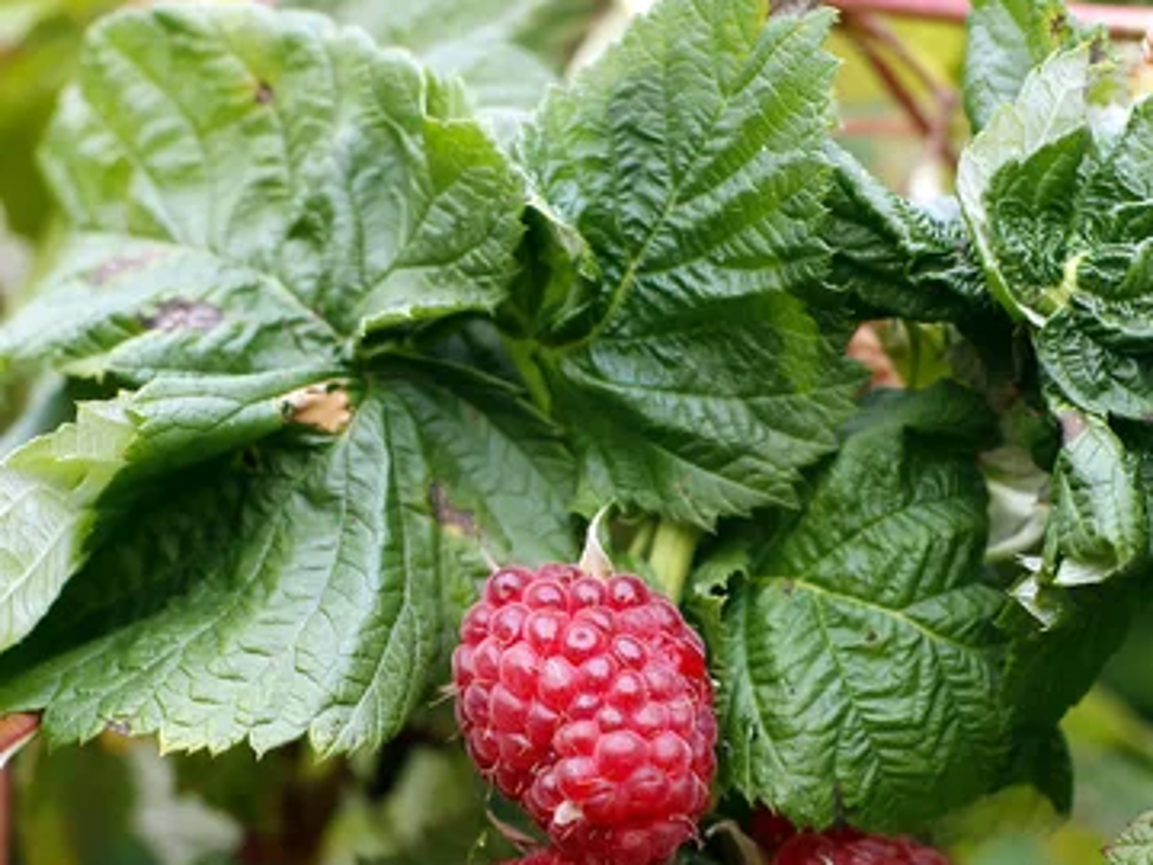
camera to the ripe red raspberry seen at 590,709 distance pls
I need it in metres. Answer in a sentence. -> The distance between the lens and the ripe red raspberry seen at 590,709 is 0.231 m.
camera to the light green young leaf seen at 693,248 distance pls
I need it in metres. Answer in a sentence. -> The distance between the lens and the light green young leaf seen at 693,248 is 0.252 m.
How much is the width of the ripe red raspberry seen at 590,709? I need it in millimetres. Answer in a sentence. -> For the ripe red raspberry seen at 590,709, the width is 18 mm.
